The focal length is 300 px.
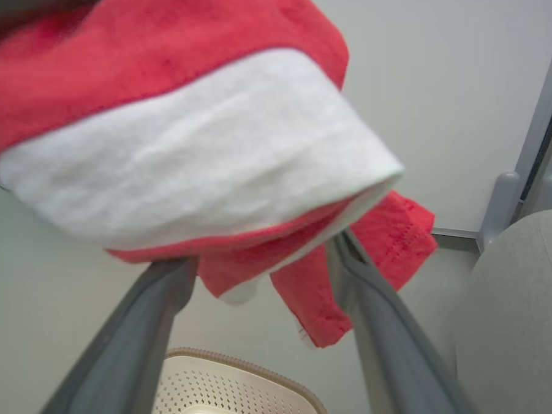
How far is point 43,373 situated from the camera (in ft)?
1.938

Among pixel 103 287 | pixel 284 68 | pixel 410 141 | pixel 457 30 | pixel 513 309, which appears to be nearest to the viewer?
pixel 284 68

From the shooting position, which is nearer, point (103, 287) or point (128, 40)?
point (128, 40)

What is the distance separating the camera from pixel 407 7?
499 millimetres

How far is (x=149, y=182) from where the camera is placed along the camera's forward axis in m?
0.055

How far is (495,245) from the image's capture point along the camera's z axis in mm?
396

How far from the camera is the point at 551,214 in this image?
0.357 m

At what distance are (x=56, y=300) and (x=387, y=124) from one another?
91.4 cm

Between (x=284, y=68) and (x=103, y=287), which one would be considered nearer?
(x=284, y=68)

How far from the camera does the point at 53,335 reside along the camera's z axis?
66.6 cm

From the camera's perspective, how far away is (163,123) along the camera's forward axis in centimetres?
5.3

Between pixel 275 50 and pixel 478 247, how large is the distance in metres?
0.805

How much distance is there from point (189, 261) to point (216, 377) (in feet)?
1.470

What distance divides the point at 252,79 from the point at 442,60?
60.7 centimetres

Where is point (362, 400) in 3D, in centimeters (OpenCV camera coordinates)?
(14.7, 33.0, 50.9)

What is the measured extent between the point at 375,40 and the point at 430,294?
0.535 m

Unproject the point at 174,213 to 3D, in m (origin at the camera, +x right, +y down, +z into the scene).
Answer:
(-0.019, 0.001, 0.057)

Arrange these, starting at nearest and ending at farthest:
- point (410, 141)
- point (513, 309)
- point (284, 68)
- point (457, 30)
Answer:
point (284, 68) < point (513, 309) < point (457, 30) < point (410, 141)

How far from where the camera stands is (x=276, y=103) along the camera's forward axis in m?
0.052

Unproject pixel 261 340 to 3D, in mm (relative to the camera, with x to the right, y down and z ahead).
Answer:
(-31, 275, 616)

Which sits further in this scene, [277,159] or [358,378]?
[358,378]

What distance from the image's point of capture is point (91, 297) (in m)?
0.753
